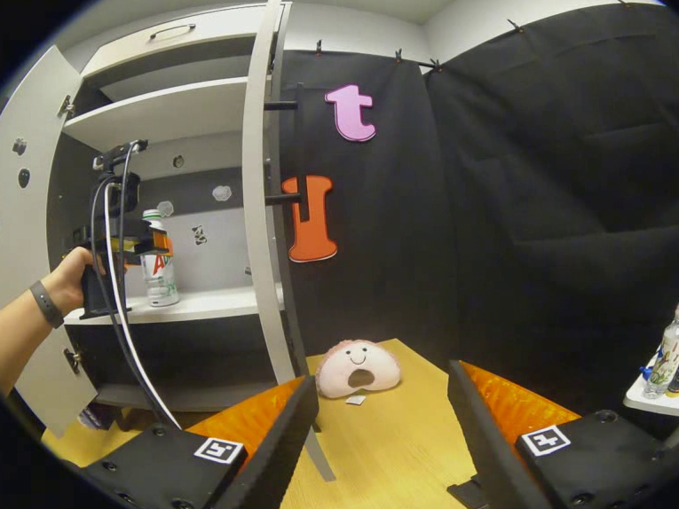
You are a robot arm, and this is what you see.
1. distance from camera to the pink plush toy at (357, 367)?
Estimated at 690 mm.
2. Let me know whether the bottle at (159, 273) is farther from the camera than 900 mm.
No.
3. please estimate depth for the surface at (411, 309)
I'd estimate 996 mm.
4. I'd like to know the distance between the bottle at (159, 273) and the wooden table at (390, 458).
Close to 637 mm.
